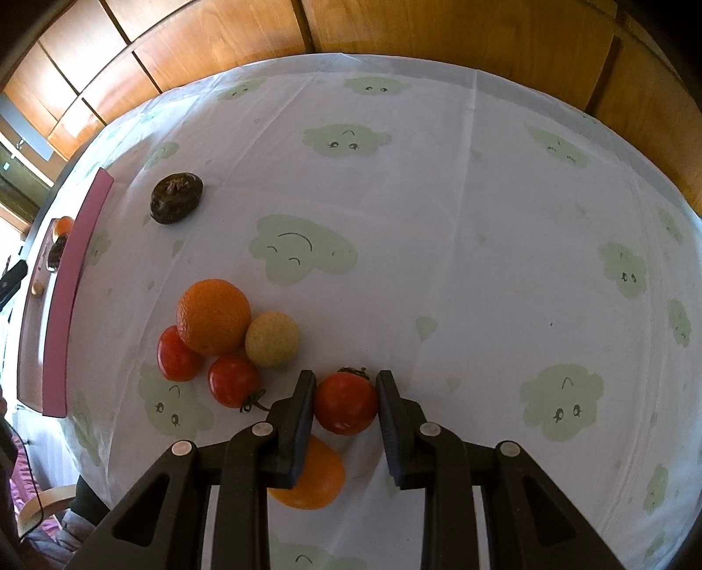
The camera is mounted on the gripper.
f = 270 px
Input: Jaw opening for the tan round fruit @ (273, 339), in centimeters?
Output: 2.6 centimeters
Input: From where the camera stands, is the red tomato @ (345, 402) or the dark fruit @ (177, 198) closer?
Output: the red tomato
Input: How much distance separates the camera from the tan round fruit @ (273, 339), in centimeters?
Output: 11.6 centimeters
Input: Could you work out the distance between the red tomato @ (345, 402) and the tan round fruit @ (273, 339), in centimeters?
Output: 4.3 centimeters
